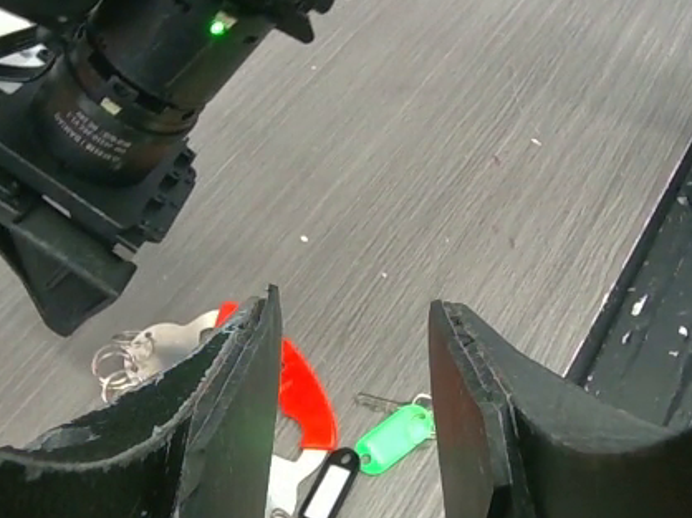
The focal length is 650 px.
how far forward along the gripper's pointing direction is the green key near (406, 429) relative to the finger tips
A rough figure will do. Still 7 cm.
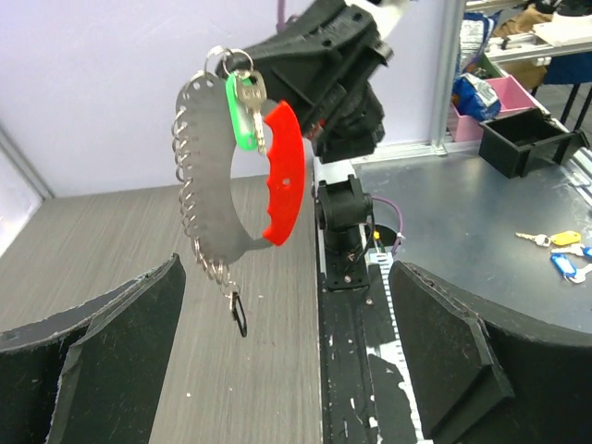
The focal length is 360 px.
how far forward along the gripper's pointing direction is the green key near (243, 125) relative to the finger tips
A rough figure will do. Still 11 cm.
